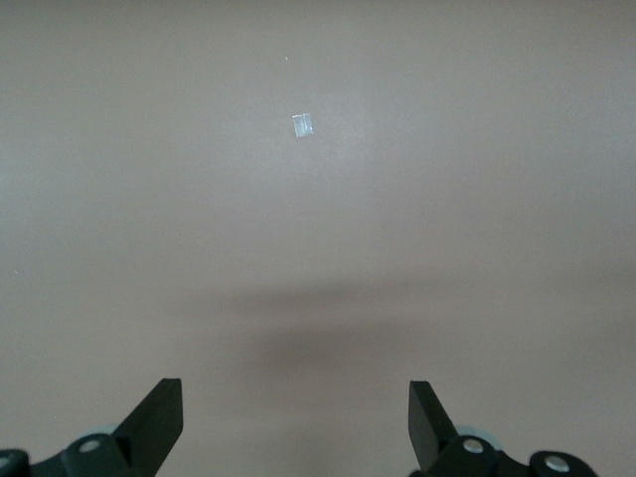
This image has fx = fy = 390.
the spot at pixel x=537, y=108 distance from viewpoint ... 0.518 m.
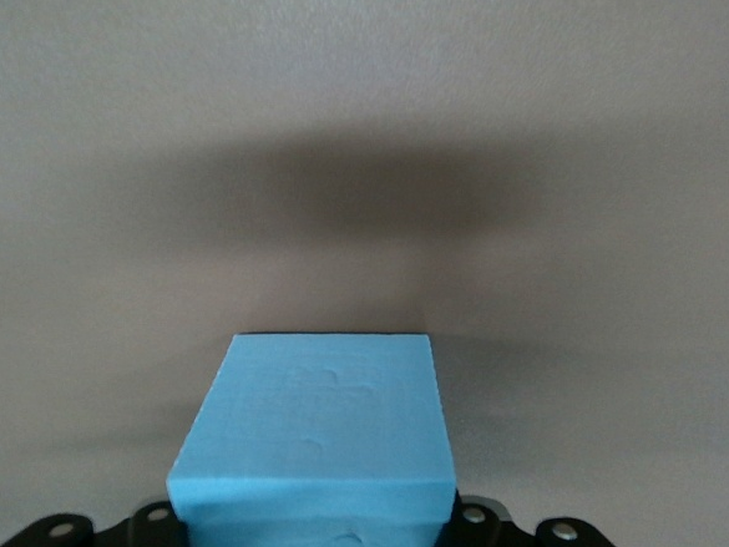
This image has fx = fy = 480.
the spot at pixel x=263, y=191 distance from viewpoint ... 0.136 m.
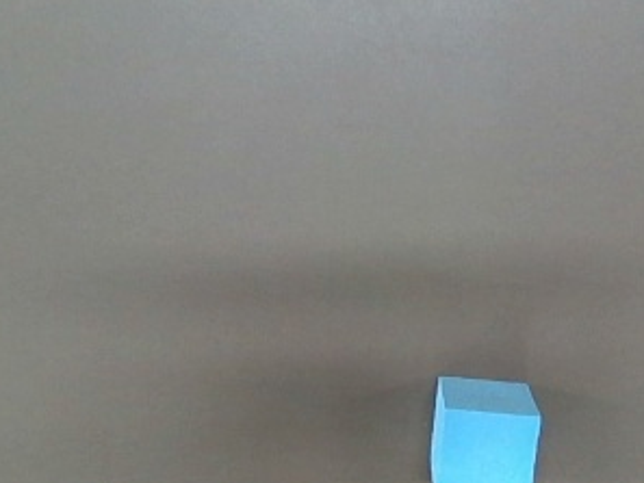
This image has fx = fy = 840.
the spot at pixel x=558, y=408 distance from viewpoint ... 0.566 m.
